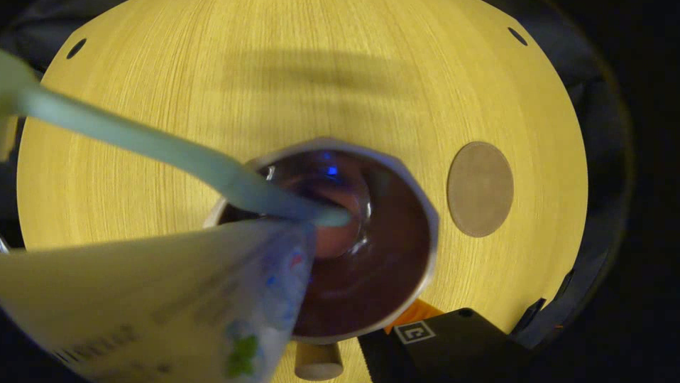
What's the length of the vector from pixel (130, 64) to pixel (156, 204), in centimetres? My estimate is 26.4 cm.
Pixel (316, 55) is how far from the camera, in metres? It's 0.233 m away.
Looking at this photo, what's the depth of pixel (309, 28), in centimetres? It's about 23.0 cm away.
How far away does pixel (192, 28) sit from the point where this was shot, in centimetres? Maybe 19.5 cm.
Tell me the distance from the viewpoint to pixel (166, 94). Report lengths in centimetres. Somewhere near 19.8 cm.
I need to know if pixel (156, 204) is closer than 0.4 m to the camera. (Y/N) Y.
